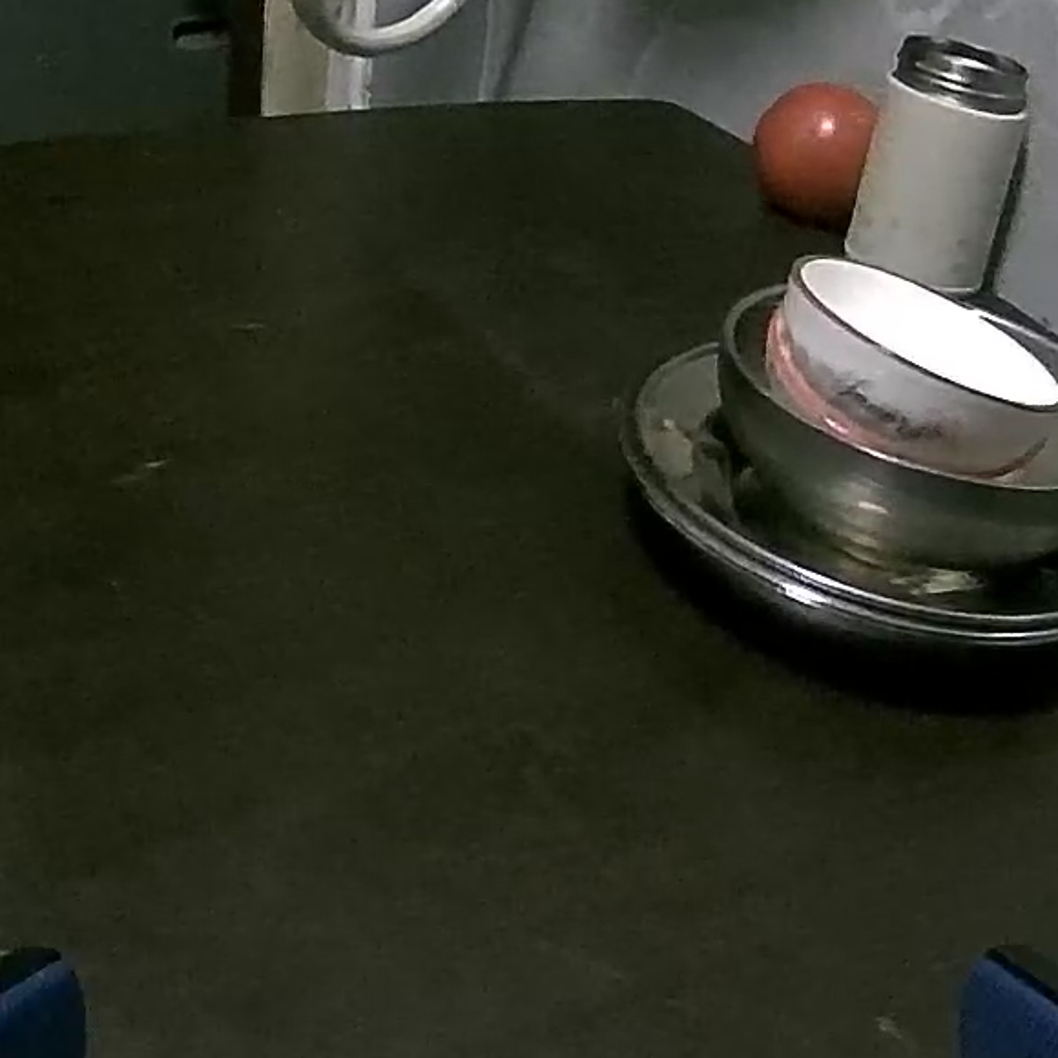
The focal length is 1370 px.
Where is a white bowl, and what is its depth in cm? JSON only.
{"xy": [896, 367], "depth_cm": 34.3}
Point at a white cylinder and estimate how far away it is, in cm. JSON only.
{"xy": [947, 146], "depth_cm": 53.9}
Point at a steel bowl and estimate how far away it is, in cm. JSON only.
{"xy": [876, 508], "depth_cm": 35.0}
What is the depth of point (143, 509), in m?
0.383
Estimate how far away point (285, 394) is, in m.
0.442
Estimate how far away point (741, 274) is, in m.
0.569
